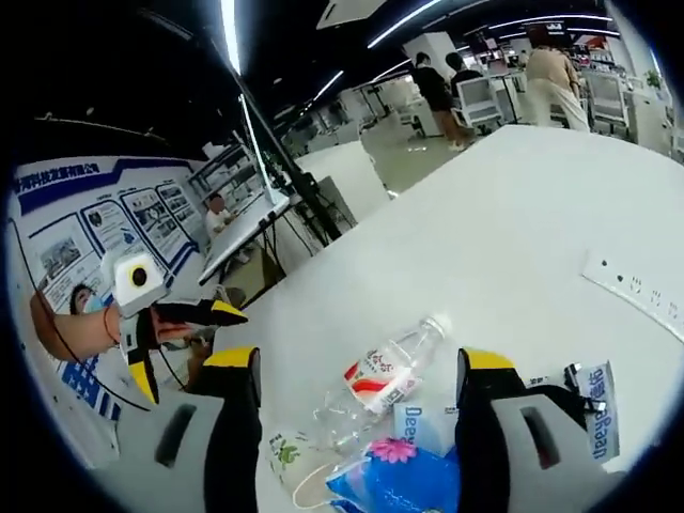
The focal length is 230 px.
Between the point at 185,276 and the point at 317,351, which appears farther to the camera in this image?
the point at 185,276

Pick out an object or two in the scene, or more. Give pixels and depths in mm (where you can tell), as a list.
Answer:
- small blue-and-white packet [602, 401]
- bottle [379, 379]: 167 mm
- flat power strip [641, 294]

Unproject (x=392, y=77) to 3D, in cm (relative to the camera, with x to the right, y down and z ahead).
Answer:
(84.3, -375.9, 383.8)

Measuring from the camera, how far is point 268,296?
0.476 meters

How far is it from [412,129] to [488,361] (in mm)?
4695

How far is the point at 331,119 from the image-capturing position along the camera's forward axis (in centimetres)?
452.4

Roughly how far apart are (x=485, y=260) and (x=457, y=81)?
8.384 ft

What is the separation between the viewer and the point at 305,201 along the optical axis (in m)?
0.611

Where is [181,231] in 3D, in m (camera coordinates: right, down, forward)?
(-2.469, -0.249, 2.511)

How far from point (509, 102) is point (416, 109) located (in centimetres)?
174.1

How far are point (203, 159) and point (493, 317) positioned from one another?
17.764 feet

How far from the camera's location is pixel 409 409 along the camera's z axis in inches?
6.19

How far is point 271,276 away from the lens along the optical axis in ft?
7.171

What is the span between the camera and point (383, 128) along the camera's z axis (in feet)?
14.414

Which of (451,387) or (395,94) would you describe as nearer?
(451,387)

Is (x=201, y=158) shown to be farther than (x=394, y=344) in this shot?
Yes

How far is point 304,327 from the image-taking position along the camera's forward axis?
34.4cm

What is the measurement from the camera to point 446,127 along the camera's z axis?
285.7 centimetres
